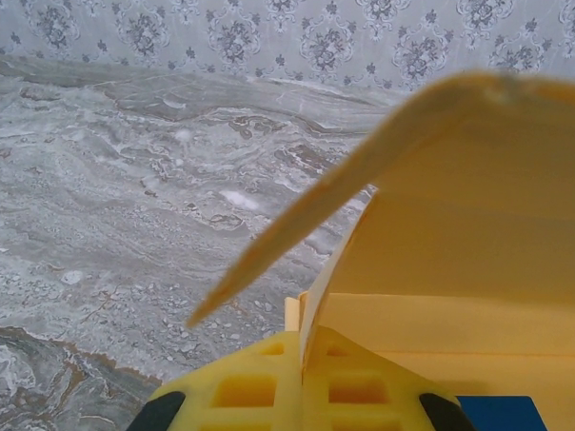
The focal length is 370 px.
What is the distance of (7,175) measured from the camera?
28.0 centimetres

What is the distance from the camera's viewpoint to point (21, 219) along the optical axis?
24.3 cm

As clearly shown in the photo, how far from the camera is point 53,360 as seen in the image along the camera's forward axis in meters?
0.171

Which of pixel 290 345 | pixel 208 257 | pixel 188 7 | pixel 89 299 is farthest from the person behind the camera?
pixel 188 7

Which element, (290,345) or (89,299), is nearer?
(290,345)

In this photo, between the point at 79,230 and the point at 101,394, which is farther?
the point at 79,230

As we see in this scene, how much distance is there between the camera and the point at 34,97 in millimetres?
388

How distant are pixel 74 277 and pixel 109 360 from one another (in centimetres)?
6.1

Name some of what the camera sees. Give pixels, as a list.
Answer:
- paper box (462, 271)

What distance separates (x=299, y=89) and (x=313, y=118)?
0.075m

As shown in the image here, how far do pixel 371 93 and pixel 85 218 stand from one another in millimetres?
338

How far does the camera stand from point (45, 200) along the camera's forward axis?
0.260 metres

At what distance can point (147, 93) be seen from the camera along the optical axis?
0.409 metres

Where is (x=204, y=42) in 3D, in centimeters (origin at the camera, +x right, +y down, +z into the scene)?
(-10.4, -21.8, 46.8)

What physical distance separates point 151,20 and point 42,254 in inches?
14.02

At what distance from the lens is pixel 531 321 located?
143 millimetres

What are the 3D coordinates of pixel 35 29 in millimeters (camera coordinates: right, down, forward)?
(-322, -239, 479)

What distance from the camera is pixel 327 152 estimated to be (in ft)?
1.081
